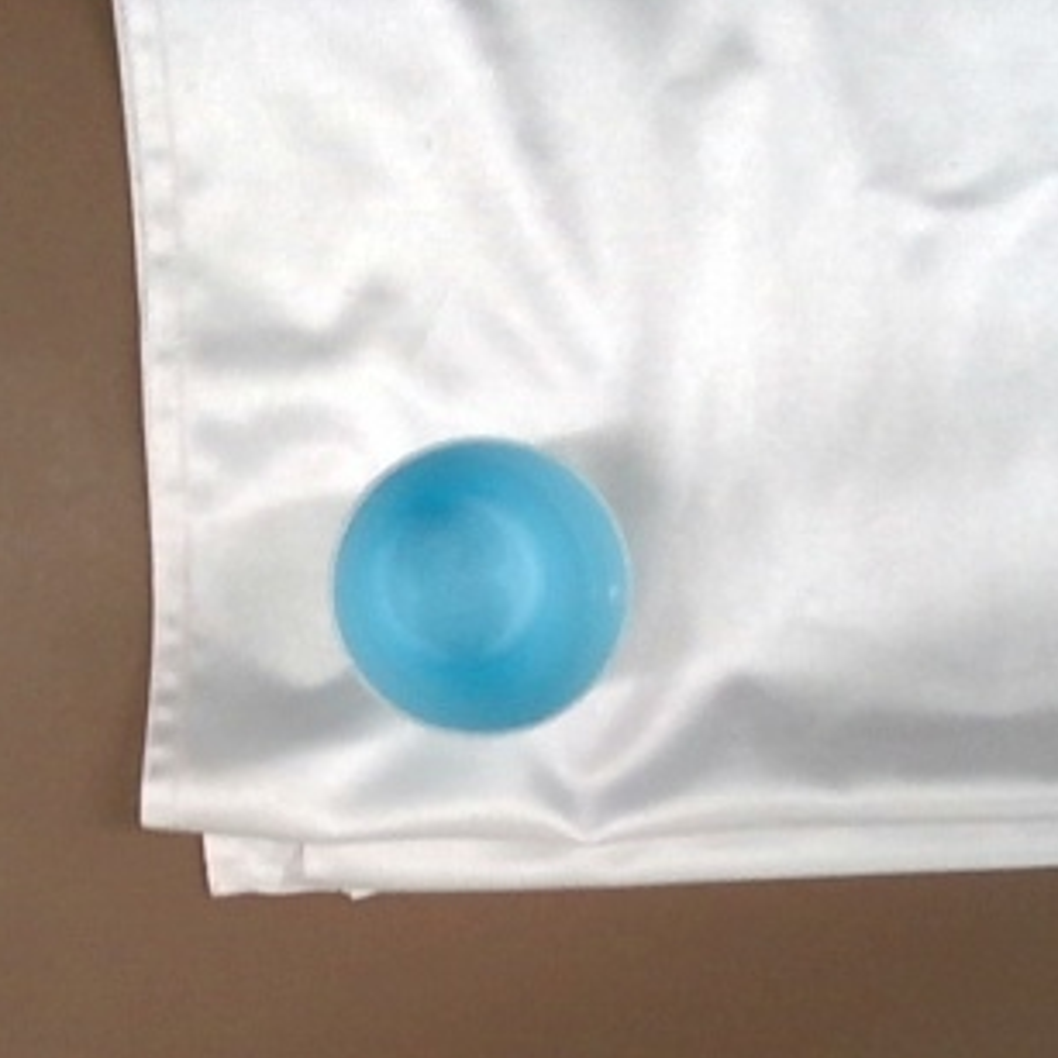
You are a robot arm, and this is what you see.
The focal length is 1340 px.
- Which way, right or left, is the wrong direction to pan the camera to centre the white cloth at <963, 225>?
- left
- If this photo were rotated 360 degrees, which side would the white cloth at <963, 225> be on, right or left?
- right
